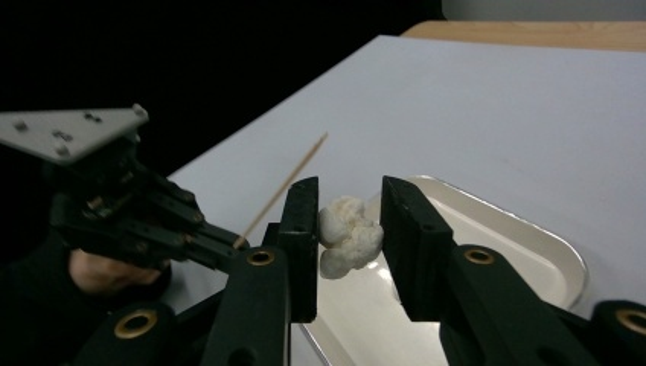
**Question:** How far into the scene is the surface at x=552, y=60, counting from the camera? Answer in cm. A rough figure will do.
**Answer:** Approximately 35 cm.

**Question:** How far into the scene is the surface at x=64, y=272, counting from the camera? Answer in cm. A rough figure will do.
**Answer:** I'd estimate 25 cm.

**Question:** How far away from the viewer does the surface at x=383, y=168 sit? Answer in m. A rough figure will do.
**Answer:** Depth: 0.33 m.

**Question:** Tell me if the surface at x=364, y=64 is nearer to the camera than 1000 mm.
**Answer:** yes

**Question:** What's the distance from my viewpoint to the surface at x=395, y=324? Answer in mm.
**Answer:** Estimated at 210 mm.

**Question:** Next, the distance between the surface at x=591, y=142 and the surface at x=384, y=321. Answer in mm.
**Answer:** Approximately 211 mm.

